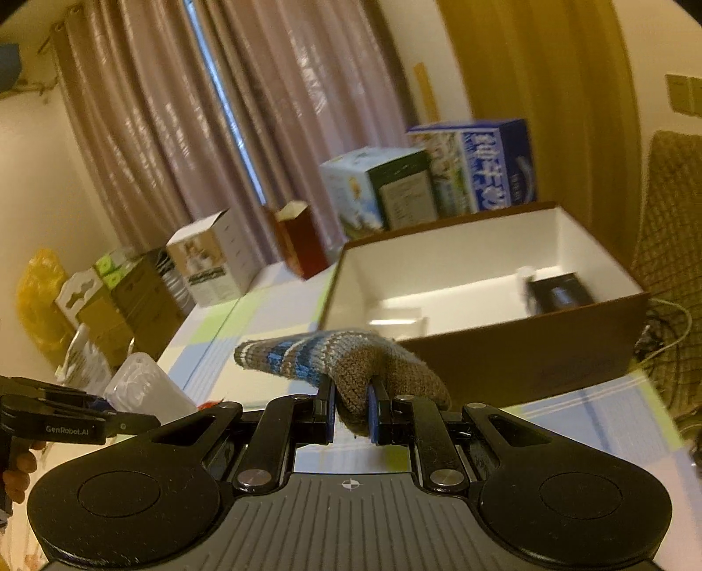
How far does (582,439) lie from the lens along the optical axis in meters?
0.245

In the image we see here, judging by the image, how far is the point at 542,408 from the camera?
0.965ft

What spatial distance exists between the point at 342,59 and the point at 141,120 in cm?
105.6

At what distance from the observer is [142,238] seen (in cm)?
171.8

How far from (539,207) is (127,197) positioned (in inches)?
80.11

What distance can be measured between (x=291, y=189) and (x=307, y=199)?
0.091 meters

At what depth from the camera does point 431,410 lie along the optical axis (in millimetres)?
85

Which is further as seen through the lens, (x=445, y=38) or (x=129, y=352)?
(x=129, y=352)

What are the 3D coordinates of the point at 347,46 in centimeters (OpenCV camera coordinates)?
(-1.0, -113.6, 112.3)

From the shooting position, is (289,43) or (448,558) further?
(289,43)

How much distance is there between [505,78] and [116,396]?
2.713 ft

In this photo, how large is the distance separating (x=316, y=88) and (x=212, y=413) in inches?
58.82

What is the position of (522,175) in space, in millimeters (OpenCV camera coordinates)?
(305, -227, 491)

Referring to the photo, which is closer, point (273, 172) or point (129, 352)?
point (129, 352)

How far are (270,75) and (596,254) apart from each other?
1469 mm

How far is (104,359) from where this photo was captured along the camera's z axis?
39.98 inches

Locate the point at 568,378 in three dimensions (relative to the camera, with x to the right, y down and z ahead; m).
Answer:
(0.227, 0.077, 0.281)

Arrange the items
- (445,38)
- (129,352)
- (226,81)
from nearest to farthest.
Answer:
(445,38), (129,352), (226,81)

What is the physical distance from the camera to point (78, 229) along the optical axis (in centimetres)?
144.5

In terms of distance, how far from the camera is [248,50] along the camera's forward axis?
1115mm

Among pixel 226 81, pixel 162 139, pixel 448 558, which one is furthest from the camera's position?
pixel 162 139

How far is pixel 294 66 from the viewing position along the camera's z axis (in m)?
1.167

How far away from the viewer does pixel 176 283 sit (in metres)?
1.496
